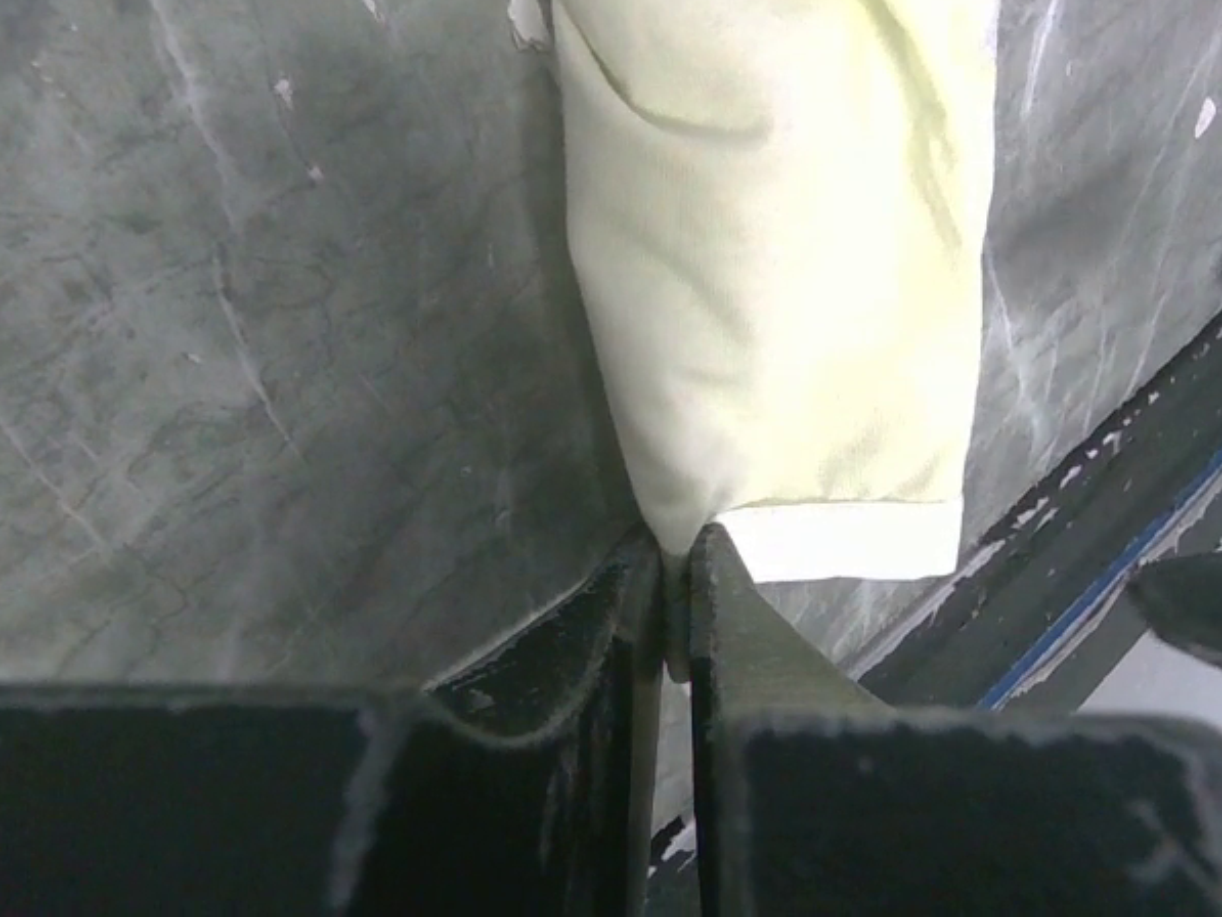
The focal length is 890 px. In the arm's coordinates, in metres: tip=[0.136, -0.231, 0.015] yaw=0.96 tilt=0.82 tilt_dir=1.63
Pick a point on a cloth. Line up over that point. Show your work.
Cloth: at (774, 58)
Going straight down, the gripper lands at: (653, 517)
Error right in the image: about 0.006 m
Error up in the image: about 0.075 m
Image right, in the arm's axes = (cos(yaw), sin(yaw)) = (cos(0.96), sin(0.96)) = (0.574, 0.819)
Image up, in the arm's axes = (-sin(yaw), cos(yaw)) = (-0.819, 0.574)
Move = error right * image right + error up * image up = 0.006 * (0.574, 0.819) + 0.075 * (-0.819, 0.574) = (-0.058, 0.048) m
Goal = tip + move = (0.136, -0.231) + (-0.058, 0.048) = (0.078, -0.183) m
Distance to move = sqrt((-0.058)^2 + 0.048^2) = 0.075 m
Lined up already (within 0.02 m)? 0.075 >= 0.02, so no
